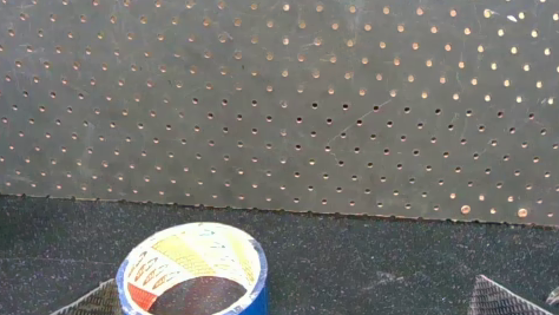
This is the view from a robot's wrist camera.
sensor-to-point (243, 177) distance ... 35.6 cm
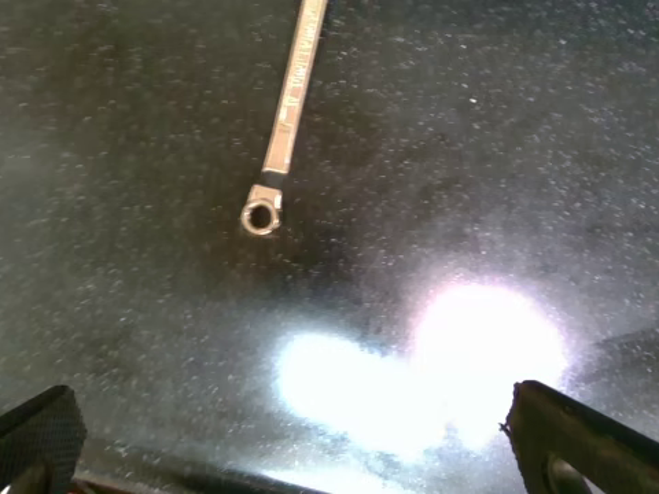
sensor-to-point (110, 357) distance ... 23.8 cm
